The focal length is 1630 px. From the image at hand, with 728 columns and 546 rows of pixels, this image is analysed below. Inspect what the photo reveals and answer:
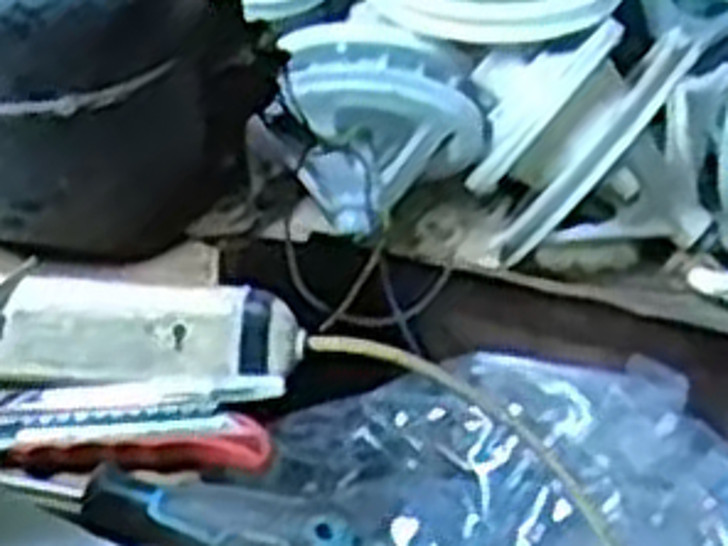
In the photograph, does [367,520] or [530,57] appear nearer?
[367,520]

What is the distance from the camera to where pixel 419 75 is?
3.175ft

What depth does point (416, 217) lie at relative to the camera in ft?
3.425

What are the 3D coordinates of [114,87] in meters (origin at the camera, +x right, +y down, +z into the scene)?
(-0.107, -0.080, 0.691)

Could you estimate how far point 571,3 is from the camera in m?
0.977

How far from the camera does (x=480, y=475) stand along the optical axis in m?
0.815

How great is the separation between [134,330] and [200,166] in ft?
0.348

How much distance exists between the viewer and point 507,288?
0.945 meters

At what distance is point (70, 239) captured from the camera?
0.746 meters

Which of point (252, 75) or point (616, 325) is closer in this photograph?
point (252, 75)

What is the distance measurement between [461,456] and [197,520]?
22.1 cm

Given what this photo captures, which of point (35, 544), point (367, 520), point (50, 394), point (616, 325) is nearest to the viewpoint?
point (35, 544)

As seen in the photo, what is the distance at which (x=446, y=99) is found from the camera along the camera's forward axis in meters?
0.968

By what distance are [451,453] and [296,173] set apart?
0.772ft

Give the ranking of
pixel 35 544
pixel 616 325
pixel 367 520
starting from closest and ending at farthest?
pixel 35 544, pixel 367 520, pixel 616 325

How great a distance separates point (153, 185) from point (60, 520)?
0.184m

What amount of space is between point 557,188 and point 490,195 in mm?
44

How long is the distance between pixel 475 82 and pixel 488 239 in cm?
9.9

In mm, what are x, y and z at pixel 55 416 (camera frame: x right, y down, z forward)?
(-135, 63, 704)

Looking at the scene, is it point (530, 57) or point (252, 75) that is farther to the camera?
point (530, 57)

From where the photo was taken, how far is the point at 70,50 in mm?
663

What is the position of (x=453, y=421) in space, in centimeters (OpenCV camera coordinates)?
(4.5, 7.6, 83.6)

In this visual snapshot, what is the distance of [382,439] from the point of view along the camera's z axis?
83.8 cm
